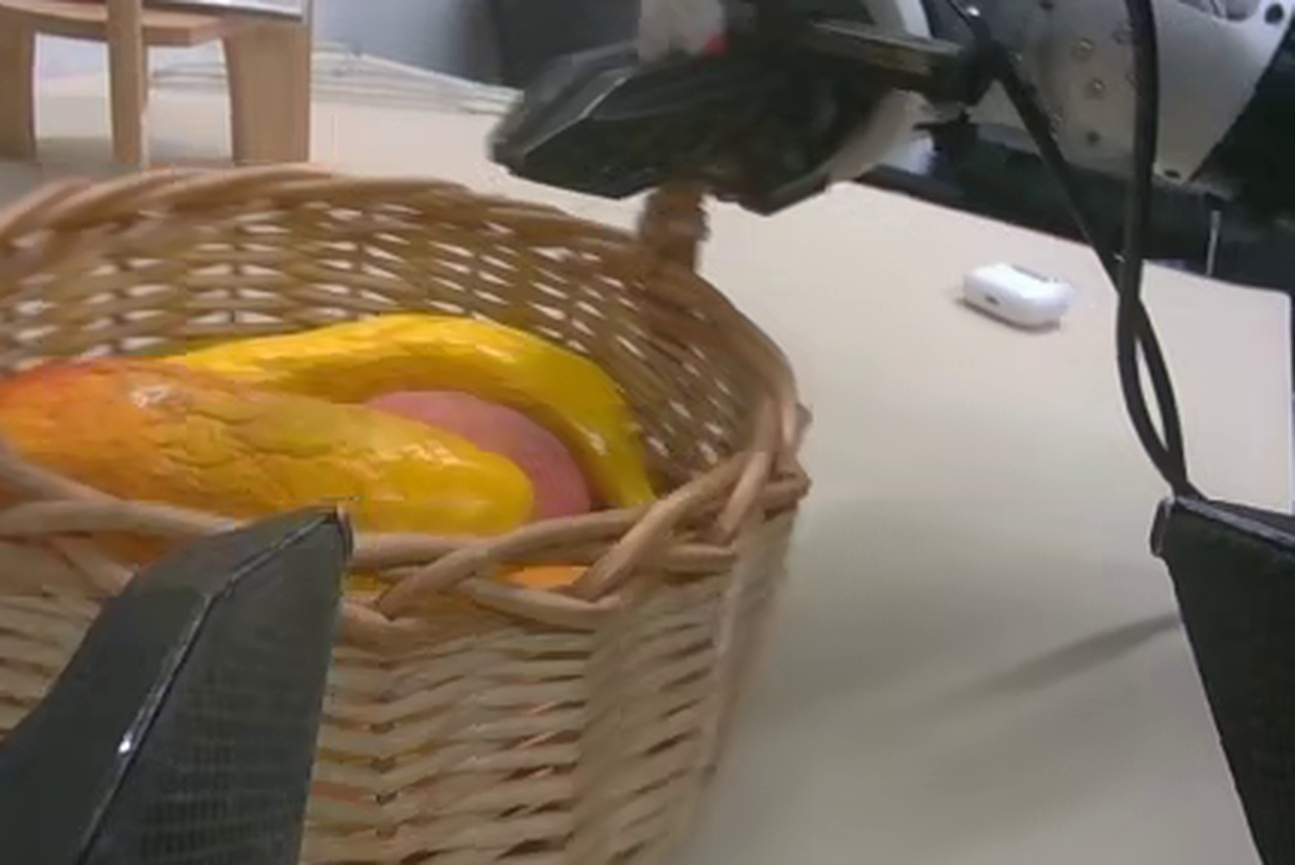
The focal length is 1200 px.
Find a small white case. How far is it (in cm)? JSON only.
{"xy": [1025, 299], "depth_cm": 64.3}
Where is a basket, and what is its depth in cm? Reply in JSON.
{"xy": [522, 736], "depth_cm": 20.1}
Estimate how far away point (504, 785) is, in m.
0.204
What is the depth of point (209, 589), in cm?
7.6
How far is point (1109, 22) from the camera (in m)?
0.314
